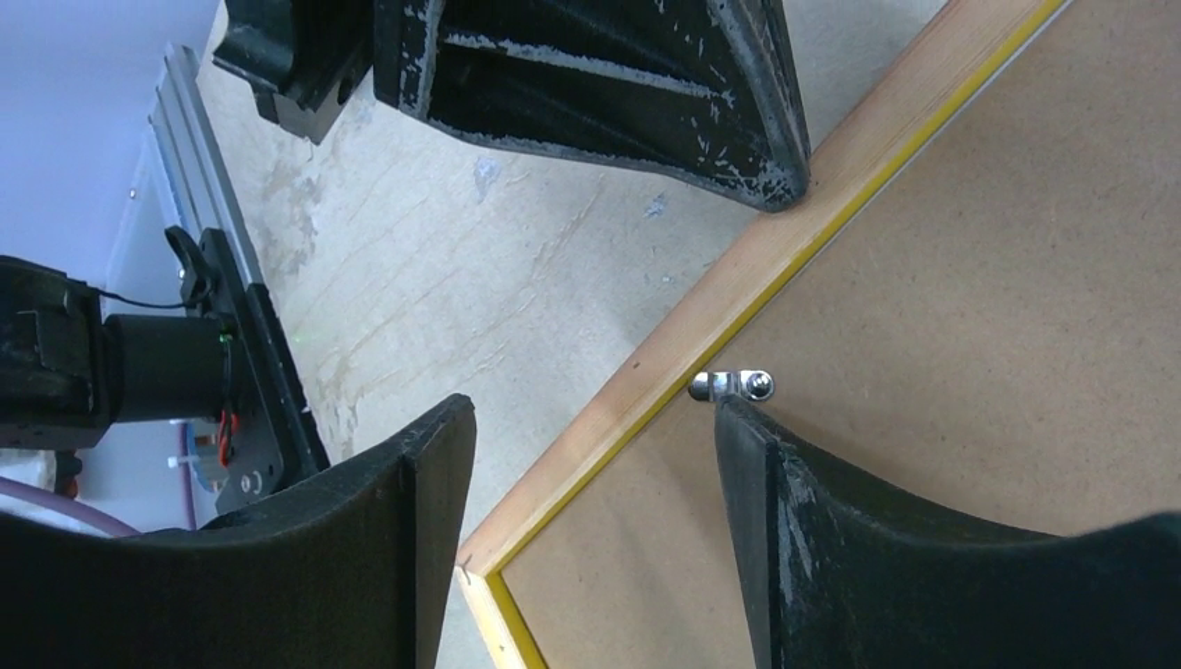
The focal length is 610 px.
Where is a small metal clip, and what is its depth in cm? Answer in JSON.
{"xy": [748, 383], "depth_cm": 15.1}
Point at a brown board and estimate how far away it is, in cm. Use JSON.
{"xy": [965, 344], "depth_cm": 12.2}
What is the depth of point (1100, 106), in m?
0.109
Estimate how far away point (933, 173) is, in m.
0.126
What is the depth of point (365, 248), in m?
0.296
